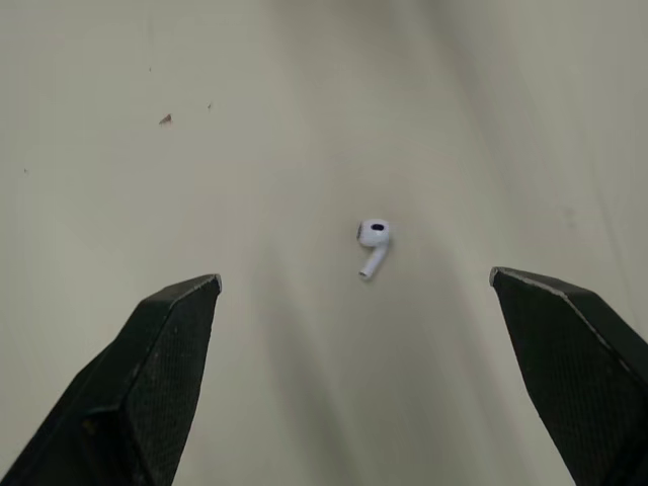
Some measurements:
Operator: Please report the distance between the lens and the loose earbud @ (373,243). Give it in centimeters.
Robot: About 18.3 centimeters.
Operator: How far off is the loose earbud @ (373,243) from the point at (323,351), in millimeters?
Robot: Around 54 millimeters, point to point.
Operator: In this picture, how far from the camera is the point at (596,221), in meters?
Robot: Maybe 0.208 meters.
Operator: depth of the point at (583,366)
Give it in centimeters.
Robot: 6.7 centimeters.
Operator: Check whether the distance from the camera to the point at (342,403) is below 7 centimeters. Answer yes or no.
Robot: no
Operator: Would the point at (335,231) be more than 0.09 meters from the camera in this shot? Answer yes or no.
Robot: yes
